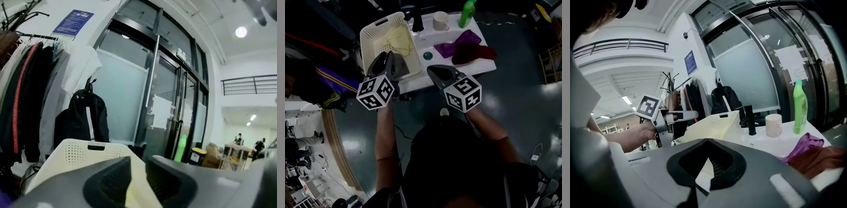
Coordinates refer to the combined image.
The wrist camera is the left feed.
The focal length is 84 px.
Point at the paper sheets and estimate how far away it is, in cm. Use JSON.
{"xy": [163, 111], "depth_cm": 152.4}
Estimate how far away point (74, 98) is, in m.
0.394
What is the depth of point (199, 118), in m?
2.316
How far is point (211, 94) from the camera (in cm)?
244.0
